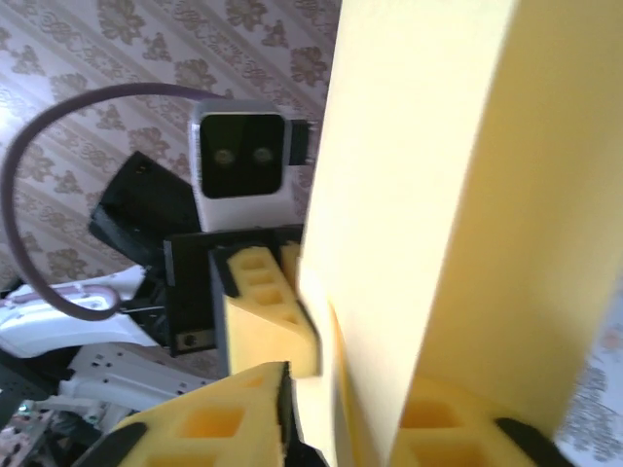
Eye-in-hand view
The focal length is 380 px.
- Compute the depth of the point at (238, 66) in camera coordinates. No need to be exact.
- Approx. 641 millimetres.
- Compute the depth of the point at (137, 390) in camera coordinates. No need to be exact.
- Approx. 442 millimetres.
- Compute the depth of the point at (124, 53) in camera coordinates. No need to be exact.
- Approx. 602 millimetres.
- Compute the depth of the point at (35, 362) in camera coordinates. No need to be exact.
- Approx. 394 millimetres.
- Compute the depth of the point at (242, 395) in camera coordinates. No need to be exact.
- Approx. 72 millimetres.
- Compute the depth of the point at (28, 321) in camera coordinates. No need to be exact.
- Approx. 349 millimetres.
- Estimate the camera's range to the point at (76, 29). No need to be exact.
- Approx. 579 millimetres.
